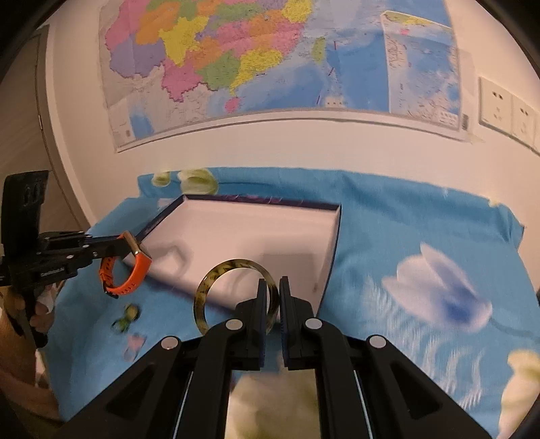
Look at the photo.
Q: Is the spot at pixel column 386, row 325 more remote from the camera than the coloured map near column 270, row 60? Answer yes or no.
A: No
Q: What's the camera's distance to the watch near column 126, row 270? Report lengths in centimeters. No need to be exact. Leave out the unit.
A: 26
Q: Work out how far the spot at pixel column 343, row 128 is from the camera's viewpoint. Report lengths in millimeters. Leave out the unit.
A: 293
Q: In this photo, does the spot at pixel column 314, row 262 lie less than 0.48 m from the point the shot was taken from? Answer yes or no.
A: Yes
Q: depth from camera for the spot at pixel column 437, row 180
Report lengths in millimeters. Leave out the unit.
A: 270
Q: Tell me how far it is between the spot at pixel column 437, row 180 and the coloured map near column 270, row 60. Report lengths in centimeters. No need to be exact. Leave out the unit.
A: 35
